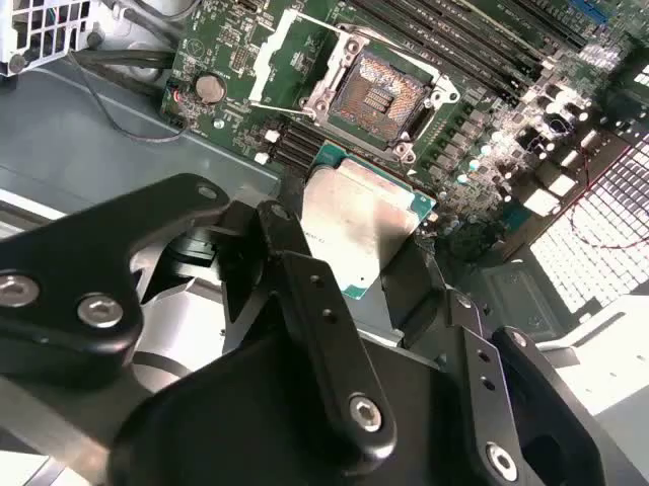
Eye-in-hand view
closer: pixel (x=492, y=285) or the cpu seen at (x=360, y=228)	the cpu seen at (x=360, y=228)
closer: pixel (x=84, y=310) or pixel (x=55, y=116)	pixel (x=84, y=310)
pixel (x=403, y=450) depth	7 centimeters
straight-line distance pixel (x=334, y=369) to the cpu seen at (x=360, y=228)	8 centimeters
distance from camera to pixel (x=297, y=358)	7 centimeters
